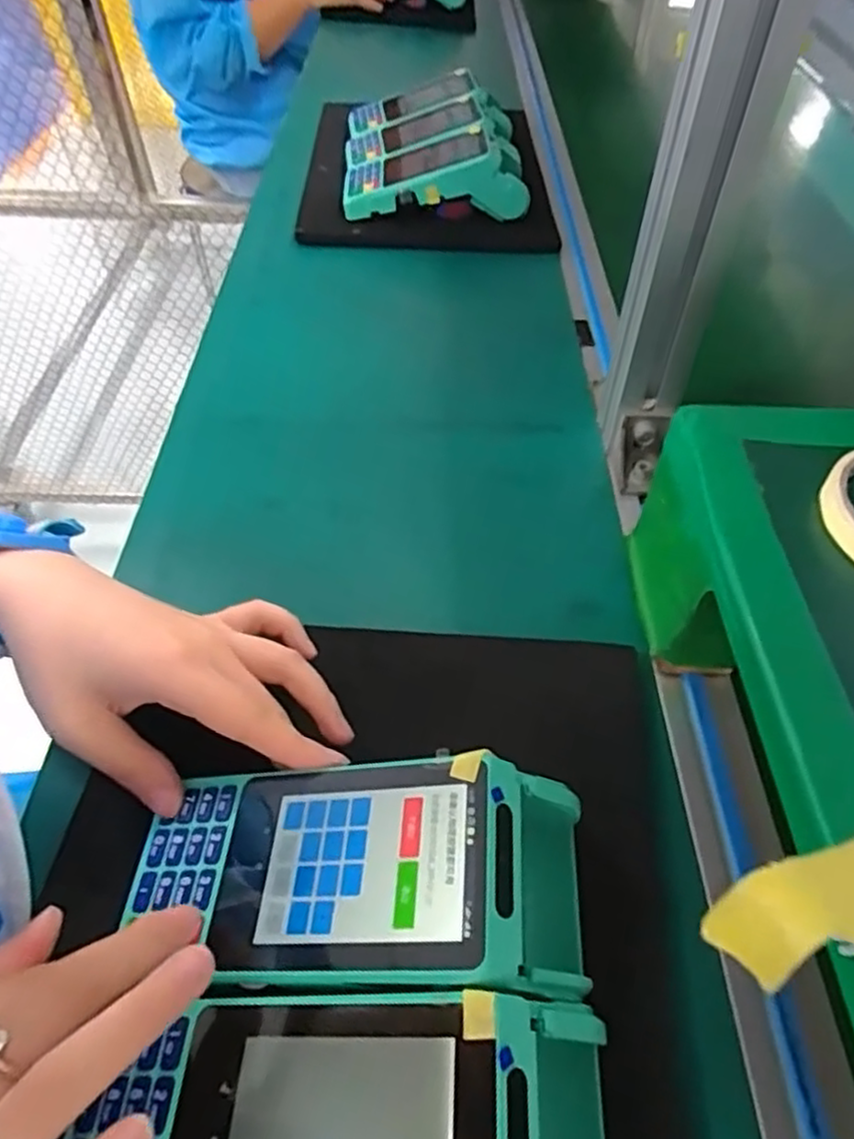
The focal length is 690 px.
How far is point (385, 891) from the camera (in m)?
0.233
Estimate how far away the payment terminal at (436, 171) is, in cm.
66.6
